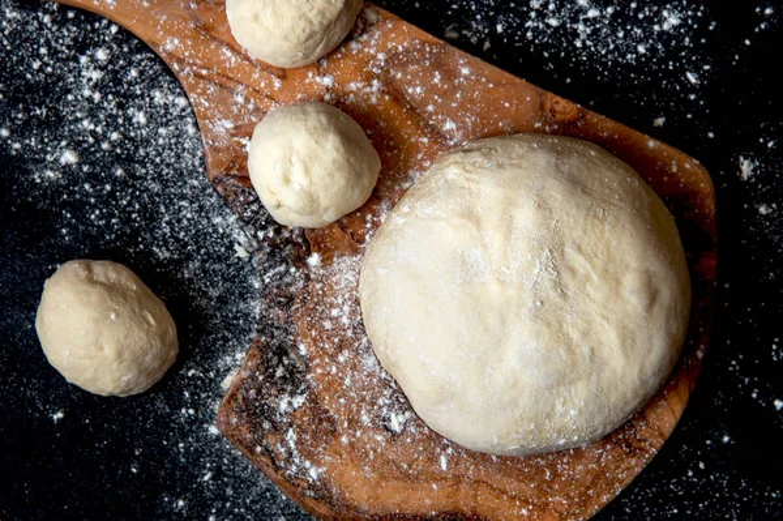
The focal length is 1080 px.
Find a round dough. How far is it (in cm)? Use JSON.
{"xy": [526, 294], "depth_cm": 55.4}
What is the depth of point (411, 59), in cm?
60.9
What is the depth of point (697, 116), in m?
0.657
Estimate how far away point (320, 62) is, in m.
0.610
